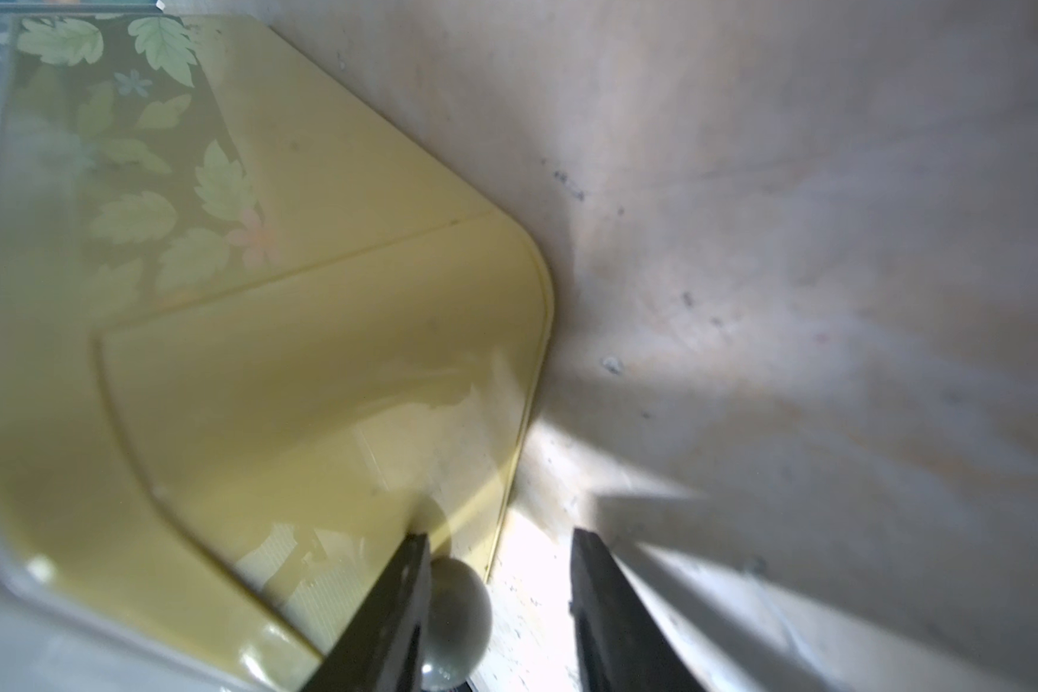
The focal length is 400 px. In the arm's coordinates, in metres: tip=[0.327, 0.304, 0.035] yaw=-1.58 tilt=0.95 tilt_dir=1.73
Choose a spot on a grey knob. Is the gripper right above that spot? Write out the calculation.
Grey knob: at (459, 610)
Spot straight below the gripper: (562, 500)
Gap right in the picture ≈ 0.000 m
Gap up in the picture ≈ -0.013 m
Picture right, in the arm's axes = (cos(yaw), sin(yaw)) = (cos(-1.58), sin(-1.58)) = (-0.009, -1.000)
Picture up, in the arm's axes = (-sin(yaw), cos(yaw)) = (1.000, -0.009)
Move = gap right × picture right + gap up × picture up = 0.000 × (-0.009, -1.000) + (-0.013) × (1.000, -0.009) = (-0.013, 0.000) m
Goal = tip + move = (0.327, 0.304) + (-0.013, 0.000) = (0.314, 0.304) m
Distance to move = √((-0.013)² + 0.000²) = 0.013 m
Lined up (within 0.02 m)? 0.013 < 0.02, so yes
